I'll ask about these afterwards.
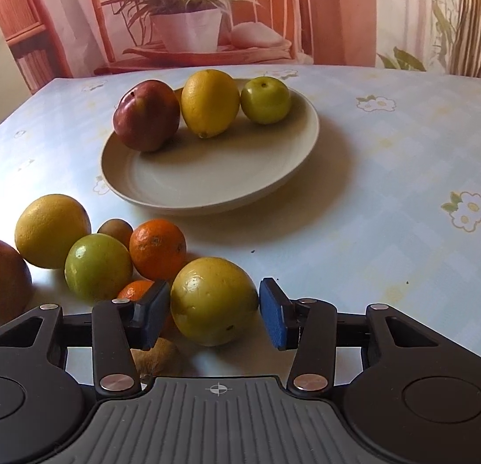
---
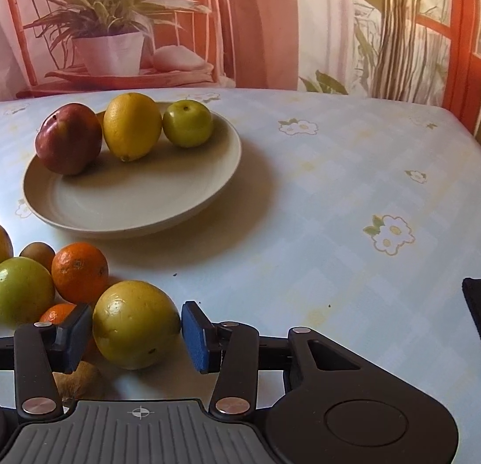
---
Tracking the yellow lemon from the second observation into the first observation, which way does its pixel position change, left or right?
right

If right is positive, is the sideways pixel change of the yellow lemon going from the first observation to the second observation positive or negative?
negative

